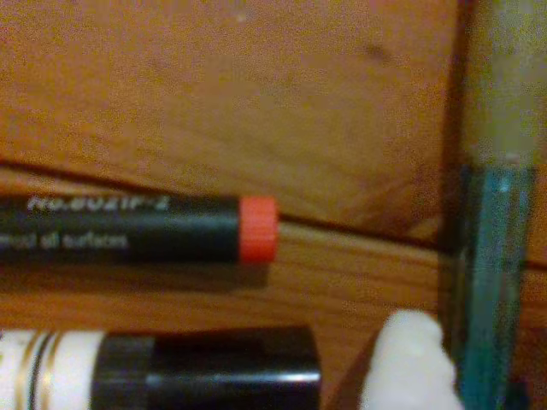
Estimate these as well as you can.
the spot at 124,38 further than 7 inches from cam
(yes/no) no
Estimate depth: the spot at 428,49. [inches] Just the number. 3.2
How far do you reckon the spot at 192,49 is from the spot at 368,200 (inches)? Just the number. 3.5
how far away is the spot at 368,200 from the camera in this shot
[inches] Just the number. 3.3
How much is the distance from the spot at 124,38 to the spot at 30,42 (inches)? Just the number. 1.4
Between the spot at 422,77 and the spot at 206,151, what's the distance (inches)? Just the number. 3.5
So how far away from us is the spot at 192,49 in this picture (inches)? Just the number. 3.1
